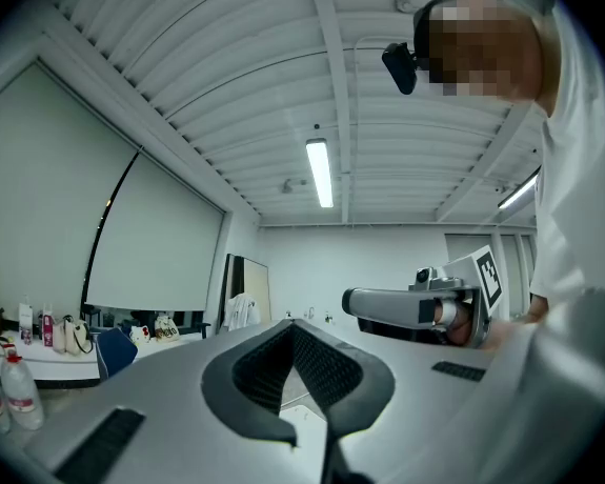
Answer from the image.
From this vantage point, how far off is the surface at [180, 300], in m? No need to be exact. Tell me briefly.
Answer:
Maybe 1.9 m.
What's the distance to the surface at [222, 242] from the camera position, in m? No need to be exact. Tell me briefly.
Answer:
Its depth is about 2.7 m.
What distance separates the surface at [334, 247] from the camera, in m? No need to be exact. Tell me briefly.
Answer:
3.3 m from the camera.
How much distance separates the camera from the surface at [225, 224], in m? No need to be exact. Tell me briefly.
Answer:
Its depth is about 2.8 m.
Give an estimate of the distance between the surface at [180, 300] and the surface at [274, 298]. Give it in m. No need to be exact. Tell me briefly.
Answer:
1.8 m
How far does the camera sit from the surface at [247, 279], in m? No need to be exact. Tell me briefly.
Answer:
Approximately 2.7 m.
